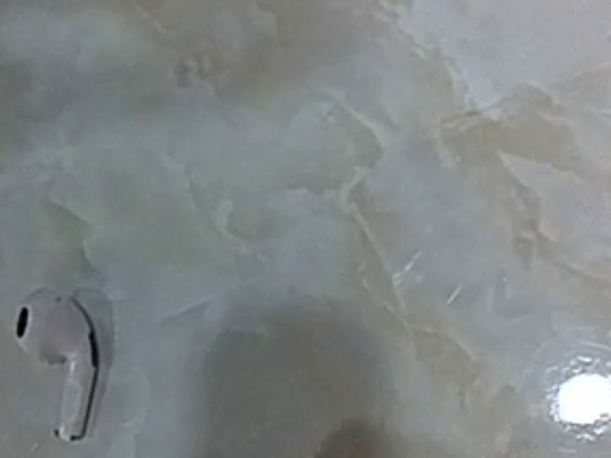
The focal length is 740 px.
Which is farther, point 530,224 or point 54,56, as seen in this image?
point 54,56

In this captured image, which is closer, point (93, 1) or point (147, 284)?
point (147, 284)

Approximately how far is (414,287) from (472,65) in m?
0.050

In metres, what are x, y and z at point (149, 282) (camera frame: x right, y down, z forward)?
(-0.034, 0.012, 0.158)

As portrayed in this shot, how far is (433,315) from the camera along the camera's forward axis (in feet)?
0.478

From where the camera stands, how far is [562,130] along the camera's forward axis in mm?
149

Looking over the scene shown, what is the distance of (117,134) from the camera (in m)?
0.169

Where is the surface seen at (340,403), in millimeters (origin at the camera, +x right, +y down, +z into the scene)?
(7, 35, 145)

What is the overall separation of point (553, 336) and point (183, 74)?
0.334 feet

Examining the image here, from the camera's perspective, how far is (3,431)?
156mm

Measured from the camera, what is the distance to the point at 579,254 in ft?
0.467

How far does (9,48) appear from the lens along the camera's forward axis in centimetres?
18.3

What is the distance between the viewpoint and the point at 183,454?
0.485ft

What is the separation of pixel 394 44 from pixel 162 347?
0.276ft

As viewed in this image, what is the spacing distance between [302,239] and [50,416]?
0.069m

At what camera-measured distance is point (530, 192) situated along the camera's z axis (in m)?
0.147

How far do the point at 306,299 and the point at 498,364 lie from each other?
0.041 meters

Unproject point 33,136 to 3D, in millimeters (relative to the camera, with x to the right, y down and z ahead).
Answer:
(-68, -23, 174)

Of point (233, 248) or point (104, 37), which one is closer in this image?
point (233, 248)

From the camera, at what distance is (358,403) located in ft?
0.473

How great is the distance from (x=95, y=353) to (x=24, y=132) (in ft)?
0.199
